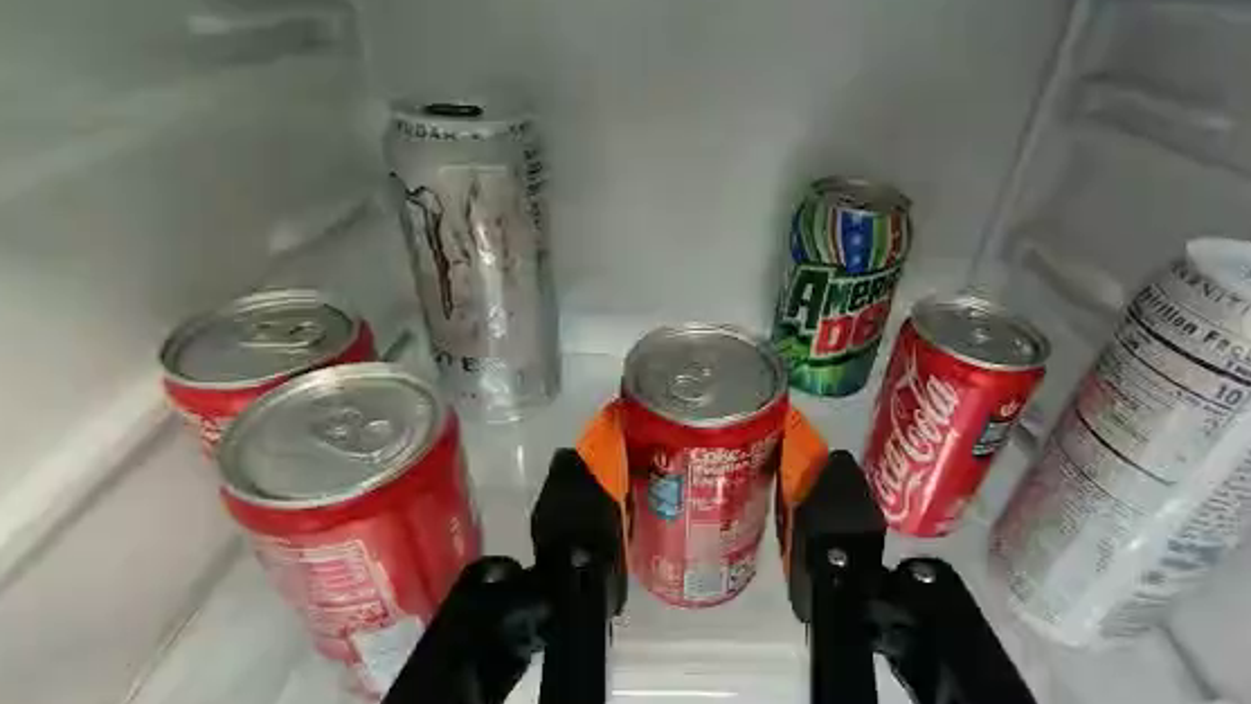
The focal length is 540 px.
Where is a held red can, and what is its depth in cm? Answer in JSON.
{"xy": [703, 491], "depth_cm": 15.4}
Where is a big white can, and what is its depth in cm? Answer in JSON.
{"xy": [1171, 437], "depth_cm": 16.1}
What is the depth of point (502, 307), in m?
0.252
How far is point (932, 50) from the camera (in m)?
0.278
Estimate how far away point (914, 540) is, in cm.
25.7
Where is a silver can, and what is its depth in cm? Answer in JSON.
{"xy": [484, 264], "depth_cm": 23.6}
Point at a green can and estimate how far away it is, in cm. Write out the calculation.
Pixel: (838, 295)
Opposite edges: (817, 394), (860, 180)
Size in pixels = sqrt((860 - 817)^2 + (394 - 180)^2) = 218 px
True size ≈ 12.2 cm
Depth = focal length * true size / size in pixels = 540 * 12.2 / 218 = 30.2 cm
